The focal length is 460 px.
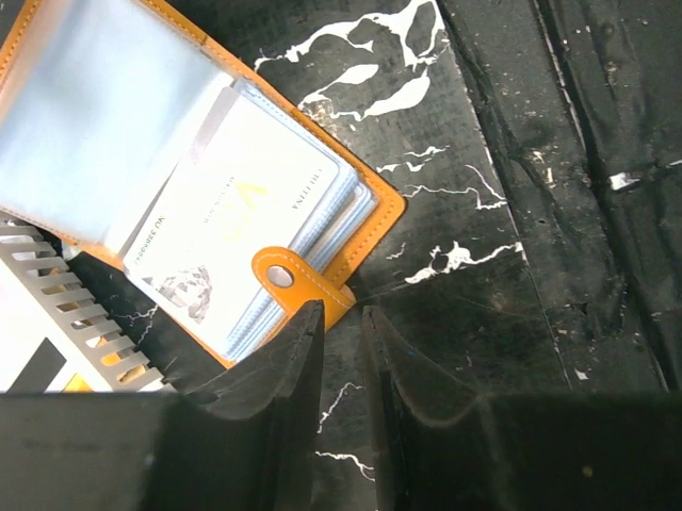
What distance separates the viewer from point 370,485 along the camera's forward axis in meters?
0.20

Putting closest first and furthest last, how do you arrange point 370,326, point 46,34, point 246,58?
point 370,326, point 46,34, point 246,58

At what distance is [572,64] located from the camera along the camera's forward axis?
16.1cm

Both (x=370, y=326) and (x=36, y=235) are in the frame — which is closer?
(x=370, y=326)

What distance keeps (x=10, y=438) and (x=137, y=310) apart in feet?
0.63

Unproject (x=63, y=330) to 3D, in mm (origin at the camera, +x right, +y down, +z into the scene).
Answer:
(-103, 28, 171)

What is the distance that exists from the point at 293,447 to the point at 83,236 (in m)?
0.15

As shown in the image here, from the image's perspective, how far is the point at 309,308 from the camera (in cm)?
13.9

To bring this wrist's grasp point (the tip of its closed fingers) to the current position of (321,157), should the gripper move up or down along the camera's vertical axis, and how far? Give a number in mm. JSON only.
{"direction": "up", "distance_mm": 55}

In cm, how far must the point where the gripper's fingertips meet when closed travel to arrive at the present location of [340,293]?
2.5

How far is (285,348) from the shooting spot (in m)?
0.10

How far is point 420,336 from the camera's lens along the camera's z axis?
7.18 inches

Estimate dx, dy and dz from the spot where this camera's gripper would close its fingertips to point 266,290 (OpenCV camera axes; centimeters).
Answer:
(-2.7, -0.7, 1.8)

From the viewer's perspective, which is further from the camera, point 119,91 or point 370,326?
point 119,91

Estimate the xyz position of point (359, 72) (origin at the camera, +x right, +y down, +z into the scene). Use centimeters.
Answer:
(0.7, -6.9, 17.5)

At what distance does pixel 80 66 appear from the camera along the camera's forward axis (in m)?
0.16

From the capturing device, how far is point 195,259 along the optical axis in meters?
0.18

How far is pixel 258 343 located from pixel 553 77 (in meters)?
0.15

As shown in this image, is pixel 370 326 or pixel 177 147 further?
pixel 177 147

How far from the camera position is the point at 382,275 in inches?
7.19

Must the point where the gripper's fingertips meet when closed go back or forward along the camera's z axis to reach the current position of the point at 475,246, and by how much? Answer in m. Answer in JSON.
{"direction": "forward", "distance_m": 0.023}

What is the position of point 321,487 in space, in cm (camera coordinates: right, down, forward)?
(-0.9, 10.2, 20.1)

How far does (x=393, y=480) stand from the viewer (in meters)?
0.07

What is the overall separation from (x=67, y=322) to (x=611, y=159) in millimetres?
212

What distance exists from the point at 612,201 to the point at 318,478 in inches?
6.45

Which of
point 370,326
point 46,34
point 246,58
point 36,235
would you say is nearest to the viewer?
point 370,326

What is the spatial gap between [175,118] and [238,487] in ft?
0.52
